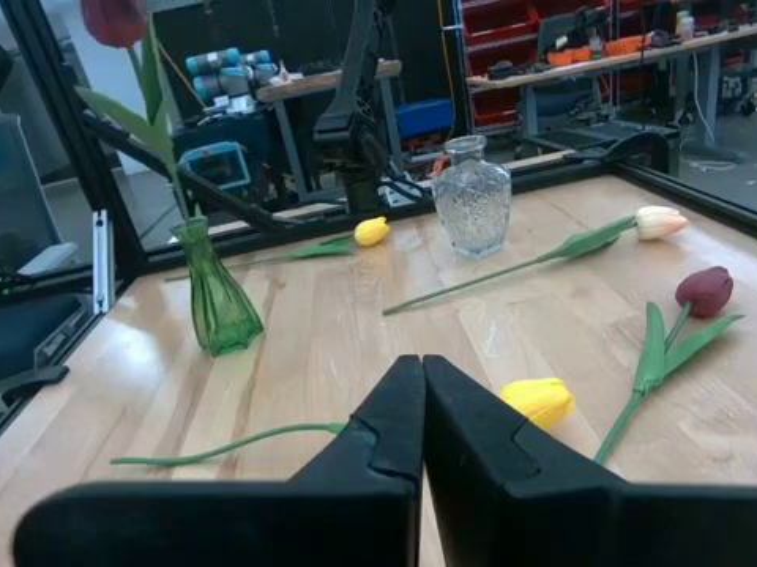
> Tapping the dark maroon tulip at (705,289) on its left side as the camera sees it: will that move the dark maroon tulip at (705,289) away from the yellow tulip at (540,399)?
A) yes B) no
A
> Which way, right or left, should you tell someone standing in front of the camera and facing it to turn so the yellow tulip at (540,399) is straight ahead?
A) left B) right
A
